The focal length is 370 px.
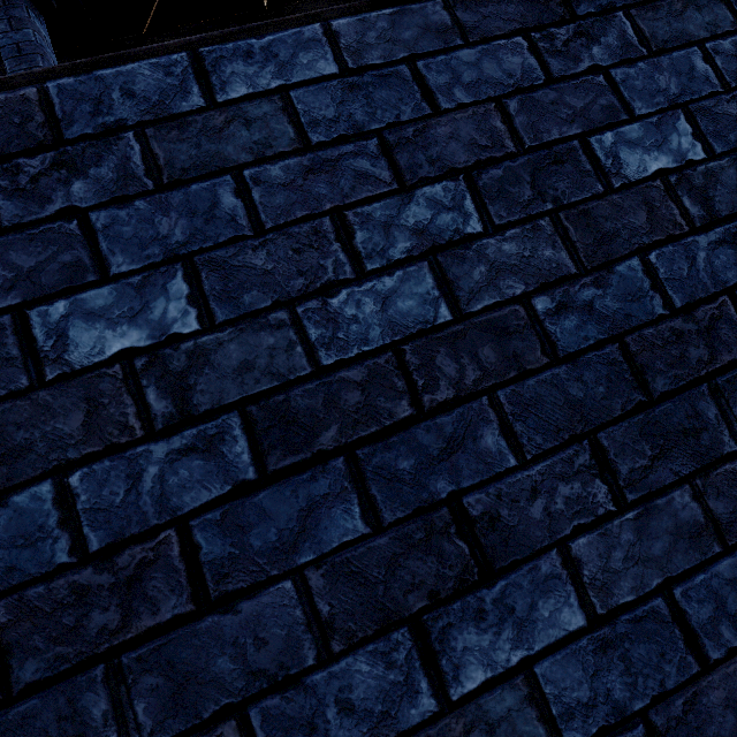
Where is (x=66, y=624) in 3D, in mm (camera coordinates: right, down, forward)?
(-588, 498, 716)

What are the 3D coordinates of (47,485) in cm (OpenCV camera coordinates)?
(-66, 24, 76)

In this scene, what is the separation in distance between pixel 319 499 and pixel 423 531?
0.79 feet

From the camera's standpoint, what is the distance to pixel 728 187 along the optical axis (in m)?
1.08

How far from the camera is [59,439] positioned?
30.5 inches

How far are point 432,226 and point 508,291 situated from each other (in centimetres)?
26

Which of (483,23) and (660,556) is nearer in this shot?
(660,556)

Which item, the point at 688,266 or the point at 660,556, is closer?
the point at 660,556

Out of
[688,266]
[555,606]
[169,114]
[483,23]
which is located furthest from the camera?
[483,23]

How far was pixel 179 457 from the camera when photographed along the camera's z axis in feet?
2.60

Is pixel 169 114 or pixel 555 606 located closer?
pixel 555 606

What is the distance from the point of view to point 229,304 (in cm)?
86

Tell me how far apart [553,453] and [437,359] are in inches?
13.9

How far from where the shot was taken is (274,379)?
33.2 inches

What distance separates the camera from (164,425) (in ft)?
2.63

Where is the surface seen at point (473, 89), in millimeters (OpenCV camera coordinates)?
(299, -793, 1047)

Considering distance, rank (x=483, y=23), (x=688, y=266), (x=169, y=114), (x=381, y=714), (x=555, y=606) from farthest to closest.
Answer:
(x=483, y=23)
(x=688, y=266)
(x=169, y=114)
(x=555, y=606)
(x=381, y=714)

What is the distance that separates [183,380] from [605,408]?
3.29ft

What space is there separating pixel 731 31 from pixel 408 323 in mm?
1484

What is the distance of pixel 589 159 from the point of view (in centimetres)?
104

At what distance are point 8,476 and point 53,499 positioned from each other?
0.10 m

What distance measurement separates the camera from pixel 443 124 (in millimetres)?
1015

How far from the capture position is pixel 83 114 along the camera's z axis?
0.91m
